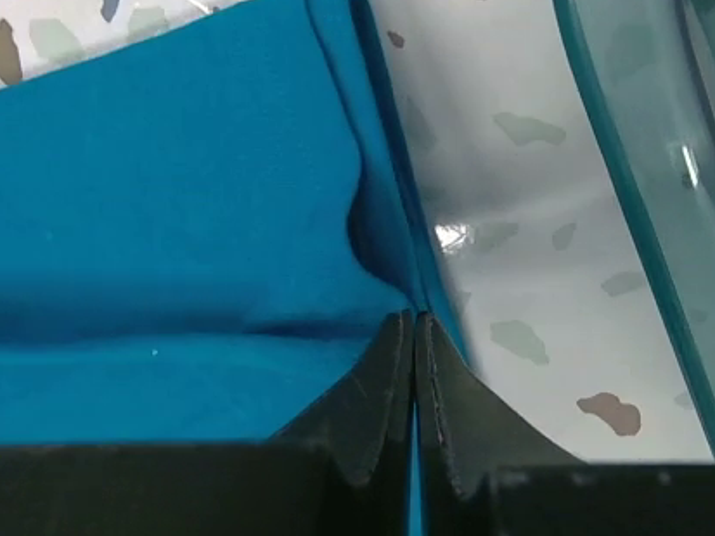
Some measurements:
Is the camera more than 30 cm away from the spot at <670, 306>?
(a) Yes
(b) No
b

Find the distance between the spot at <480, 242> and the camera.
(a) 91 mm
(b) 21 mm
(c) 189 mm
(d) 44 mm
c

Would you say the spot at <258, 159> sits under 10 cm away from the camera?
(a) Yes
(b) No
b

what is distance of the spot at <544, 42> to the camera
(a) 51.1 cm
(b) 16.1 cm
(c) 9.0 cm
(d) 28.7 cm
b

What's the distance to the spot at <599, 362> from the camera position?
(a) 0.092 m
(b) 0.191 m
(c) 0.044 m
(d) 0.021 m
b

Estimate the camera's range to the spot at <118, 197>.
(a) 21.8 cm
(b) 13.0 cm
a

